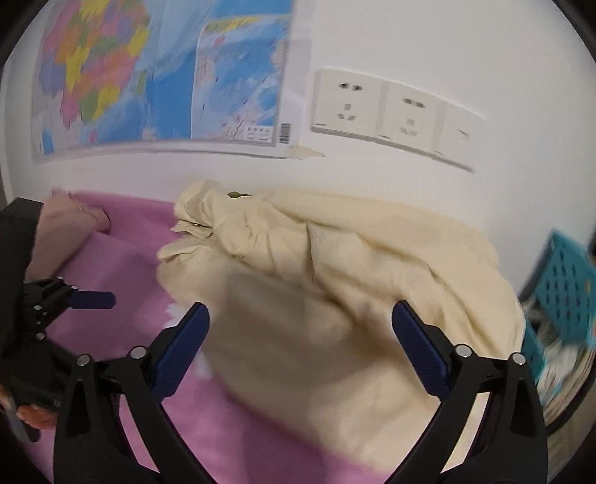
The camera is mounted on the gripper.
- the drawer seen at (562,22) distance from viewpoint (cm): Not in frame.
- measured distance the surface at (303,149) to the coloured map seen at (160,75) (cm): 25.6
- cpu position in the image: No cpu in view.
